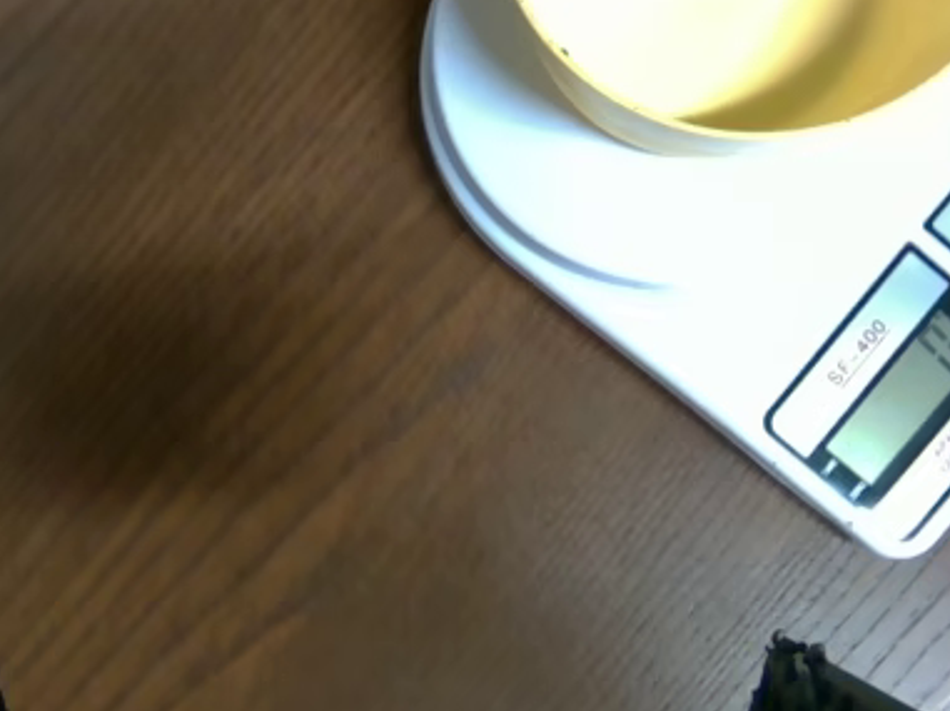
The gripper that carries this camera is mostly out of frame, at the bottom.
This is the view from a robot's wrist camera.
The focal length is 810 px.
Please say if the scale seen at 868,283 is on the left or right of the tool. Confirmed: right.
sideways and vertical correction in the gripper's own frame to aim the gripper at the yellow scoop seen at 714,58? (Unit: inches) You'd move 3.6 in right and 2.4 in up.
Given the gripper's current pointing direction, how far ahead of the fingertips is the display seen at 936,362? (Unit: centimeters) 14.5 cm or so.
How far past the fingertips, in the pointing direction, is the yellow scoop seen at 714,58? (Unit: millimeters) 167 mm or so.
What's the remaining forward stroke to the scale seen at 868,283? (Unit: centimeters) Approx. 15.5 cm.
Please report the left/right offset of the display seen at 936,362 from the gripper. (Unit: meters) For the display seen at 936,362: 0.162 m right.
